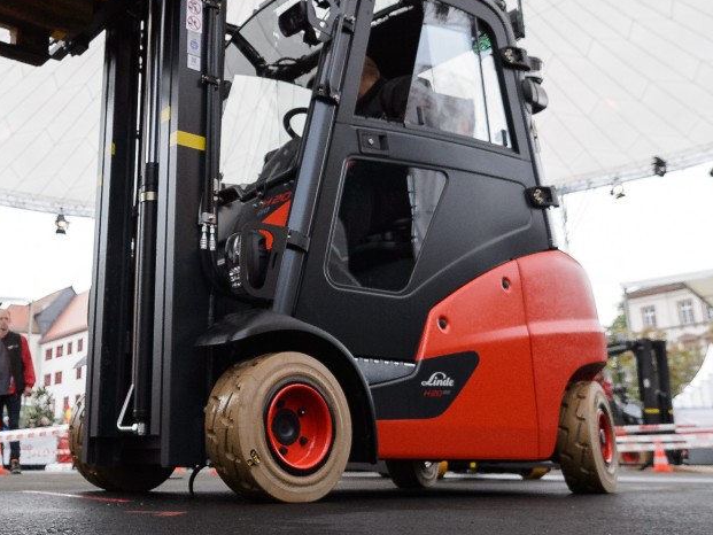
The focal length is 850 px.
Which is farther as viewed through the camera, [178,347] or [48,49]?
[48,49]

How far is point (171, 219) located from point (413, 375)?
1.51 meters

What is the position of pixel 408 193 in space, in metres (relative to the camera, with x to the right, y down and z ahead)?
(0.23, -0.41, 4.78)

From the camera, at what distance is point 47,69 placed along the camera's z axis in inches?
821

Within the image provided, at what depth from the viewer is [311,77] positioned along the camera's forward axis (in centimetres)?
474

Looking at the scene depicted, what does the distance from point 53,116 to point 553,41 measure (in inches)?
542

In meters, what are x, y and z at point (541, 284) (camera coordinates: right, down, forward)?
(1.00, 0.08, 5.31)

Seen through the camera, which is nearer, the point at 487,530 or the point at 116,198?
the point at 487,530

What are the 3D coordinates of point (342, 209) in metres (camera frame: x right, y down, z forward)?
(-0.11, -0.31, 4.57)

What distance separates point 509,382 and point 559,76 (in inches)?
845

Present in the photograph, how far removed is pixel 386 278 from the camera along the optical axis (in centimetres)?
470

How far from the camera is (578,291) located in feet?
18.4

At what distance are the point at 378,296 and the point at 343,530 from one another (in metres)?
1.80

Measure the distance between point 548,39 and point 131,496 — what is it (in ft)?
71.3

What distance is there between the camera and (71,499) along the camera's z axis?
13.7 feet

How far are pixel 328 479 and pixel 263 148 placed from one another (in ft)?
9.11

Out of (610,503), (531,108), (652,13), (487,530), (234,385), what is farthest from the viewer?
(652,13)

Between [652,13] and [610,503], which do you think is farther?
[652,13]

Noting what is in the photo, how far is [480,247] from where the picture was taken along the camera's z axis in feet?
16.5

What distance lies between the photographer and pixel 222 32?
467cm

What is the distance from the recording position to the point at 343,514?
3.67 meters

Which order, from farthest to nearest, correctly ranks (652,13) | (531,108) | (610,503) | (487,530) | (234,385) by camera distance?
(652,13) → (531,108) → (610,503) → (234,385) → (487,530)

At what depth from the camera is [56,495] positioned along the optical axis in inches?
180
